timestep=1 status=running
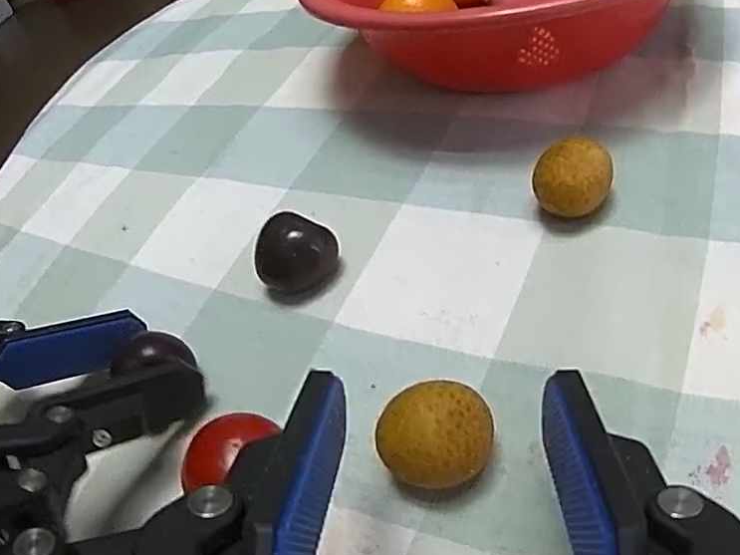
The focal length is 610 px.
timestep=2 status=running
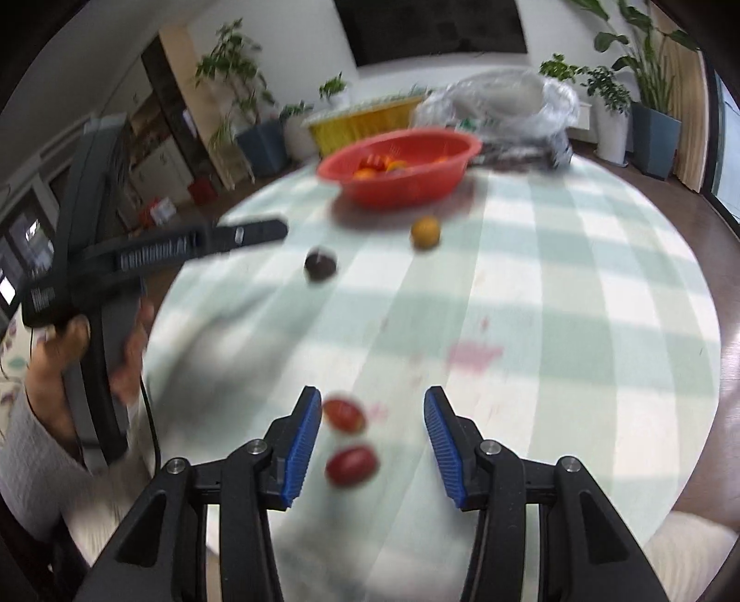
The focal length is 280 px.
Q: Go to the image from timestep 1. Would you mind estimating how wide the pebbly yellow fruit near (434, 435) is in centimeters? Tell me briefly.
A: I'd estimate 2.9 centimetres.
